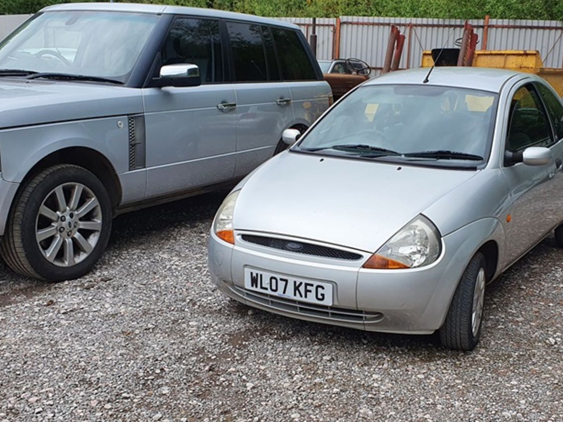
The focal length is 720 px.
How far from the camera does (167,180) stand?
18.7 ft

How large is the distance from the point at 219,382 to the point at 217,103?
307cm

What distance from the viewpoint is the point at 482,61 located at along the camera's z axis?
16.5 m

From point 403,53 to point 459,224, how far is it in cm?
1943

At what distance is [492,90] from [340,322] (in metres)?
2.10

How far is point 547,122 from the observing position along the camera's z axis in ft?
17.8

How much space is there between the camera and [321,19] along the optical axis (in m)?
23.1

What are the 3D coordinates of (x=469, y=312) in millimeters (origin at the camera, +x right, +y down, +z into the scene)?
(1040, 563, 3874)

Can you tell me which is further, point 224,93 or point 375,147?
point 224,93

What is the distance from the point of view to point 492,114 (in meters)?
4.70

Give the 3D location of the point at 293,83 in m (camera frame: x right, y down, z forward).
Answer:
(0.13, -1.27, 7.19)

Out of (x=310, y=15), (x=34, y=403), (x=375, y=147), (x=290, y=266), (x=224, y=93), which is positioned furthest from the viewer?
(x=310, y=15)

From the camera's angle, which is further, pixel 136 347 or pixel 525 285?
pixel 525 285

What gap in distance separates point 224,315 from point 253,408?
3.86ft

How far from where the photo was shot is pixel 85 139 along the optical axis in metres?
4.99

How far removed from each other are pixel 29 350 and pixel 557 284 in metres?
3.60

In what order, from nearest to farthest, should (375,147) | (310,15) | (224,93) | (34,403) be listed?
(34,403) < (375,147) < (224,93) < (310,15)

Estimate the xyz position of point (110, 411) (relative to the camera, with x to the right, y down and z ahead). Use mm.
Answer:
(-760, 897, 3266)

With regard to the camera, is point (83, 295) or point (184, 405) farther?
point (83, 295)

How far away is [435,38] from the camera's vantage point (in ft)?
71.0

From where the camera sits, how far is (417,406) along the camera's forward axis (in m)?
3.35

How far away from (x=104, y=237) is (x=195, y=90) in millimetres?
1454

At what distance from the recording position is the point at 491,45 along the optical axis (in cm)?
2090
